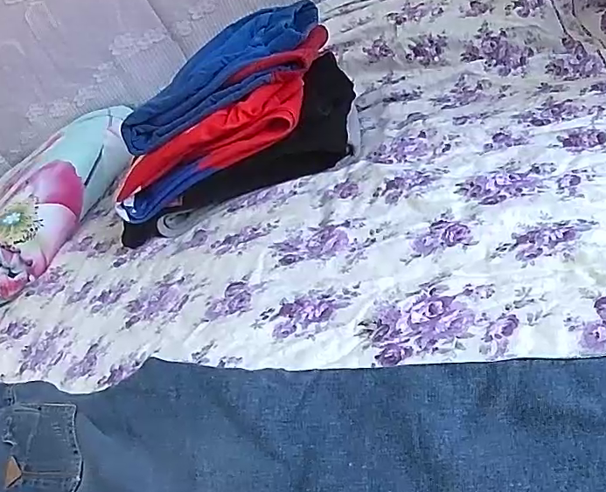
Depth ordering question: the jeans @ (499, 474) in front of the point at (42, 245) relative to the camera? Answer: Yep
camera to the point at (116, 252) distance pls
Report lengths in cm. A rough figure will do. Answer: 65cm
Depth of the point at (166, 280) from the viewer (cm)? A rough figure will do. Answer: 51cm
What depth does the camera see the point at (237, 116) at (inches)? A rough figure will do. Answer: 22in
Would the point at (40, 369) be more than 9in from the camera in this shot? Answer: Yep
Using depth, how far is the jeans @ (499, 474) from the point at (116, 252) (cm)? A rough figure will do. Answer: 57cm
